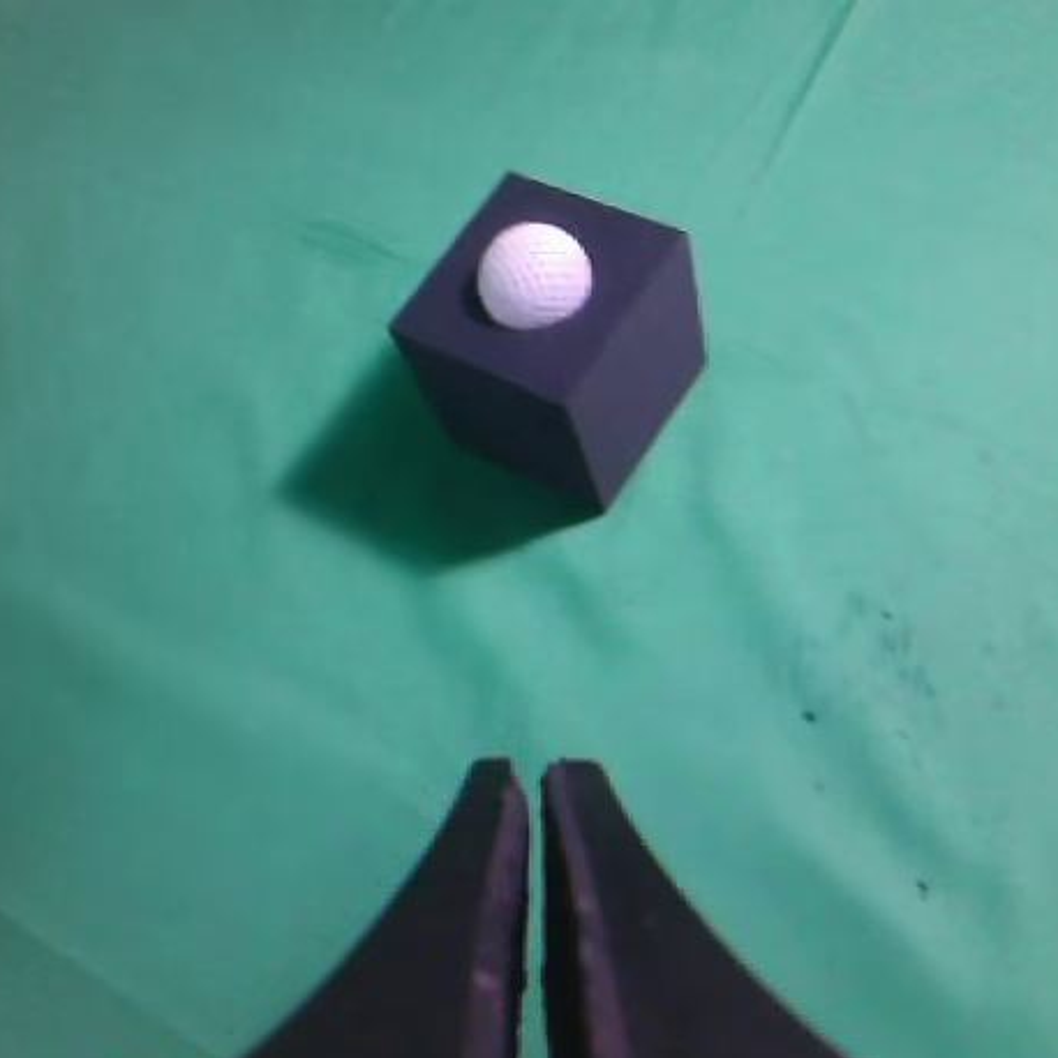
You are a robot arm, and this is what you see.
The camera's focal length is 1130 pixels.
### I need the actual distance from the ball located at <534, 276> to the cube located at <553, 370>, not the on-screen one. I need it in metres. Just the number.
0.034

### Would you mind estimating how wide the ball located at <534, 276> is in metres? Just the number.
0.040

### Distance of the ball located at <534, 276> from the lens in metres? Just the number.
0.389

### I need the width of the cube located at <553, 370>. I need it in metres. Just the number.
0.110

